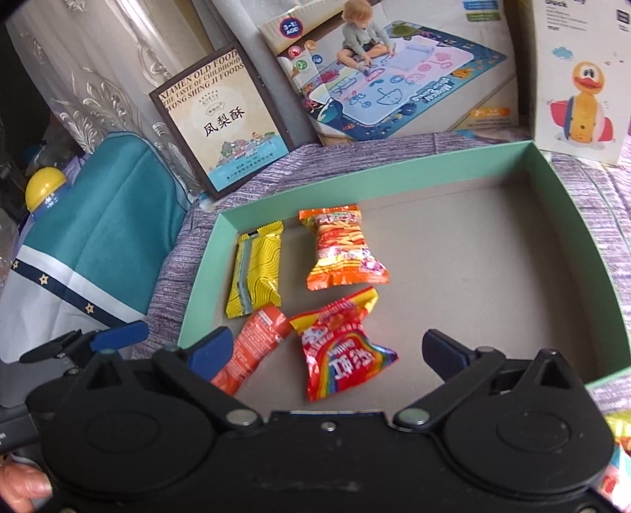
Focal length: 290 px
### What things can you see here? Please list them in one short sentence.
I can see a shallow tray, four small snack or candy packets in it, a few boxes, a teal and white bag or cushion, a curtain, and a black gripper.

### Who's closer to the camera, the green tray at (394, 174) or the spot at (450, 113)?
the green tray at (394, 174)

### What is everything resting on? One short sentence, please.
The things rest on a surface covered with a purplish-grey streaked cloth.

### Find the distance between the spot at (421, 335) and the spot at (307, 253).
6.3 inches

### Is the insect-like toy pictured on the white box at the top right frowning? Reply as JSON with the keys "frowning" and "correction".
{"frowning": false, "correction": "The toy pictured on the white box is smiling, not frowning."}

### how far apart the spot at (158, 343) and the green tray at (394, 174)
14.6 inches

